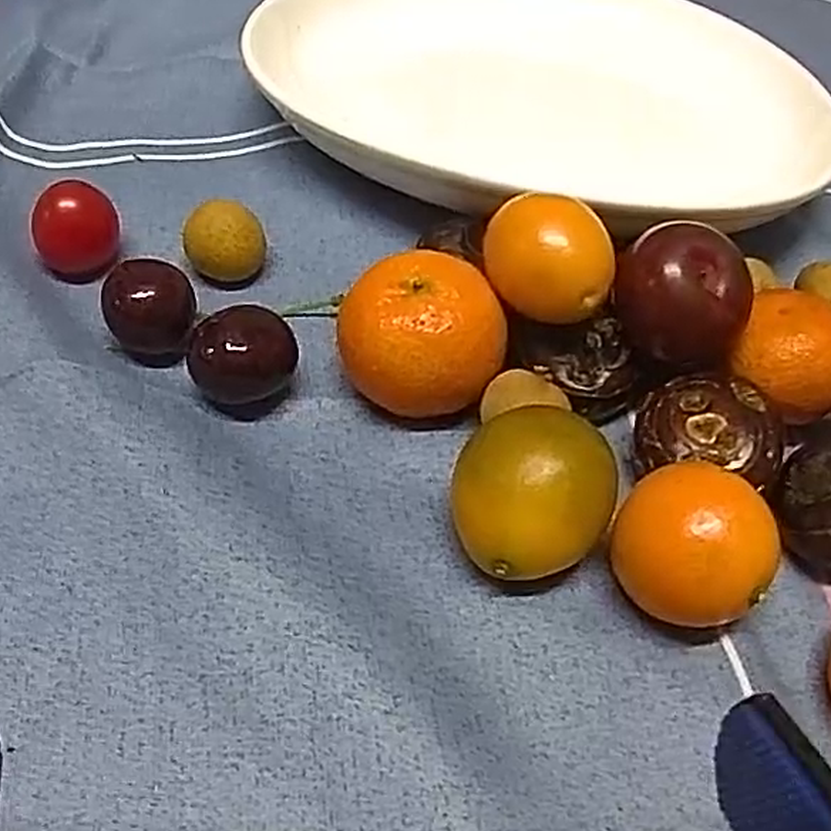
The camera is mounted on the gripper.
Which way, left or right, should the robot turn its wrist to bring the white oval dish located at 764,98 to the middle of the picture?

right

Nudge the small tan fruit located at 224,241 a little rightward in the picture: are the green-yellow citrus and the small tan fruit located at 224,241 then closer together or further apart?

closer together

Measured horizontally, which is nearer the left border of the photo: the green-yellow citrus or the small tan fruit located at 224,241?

the small tan fruit

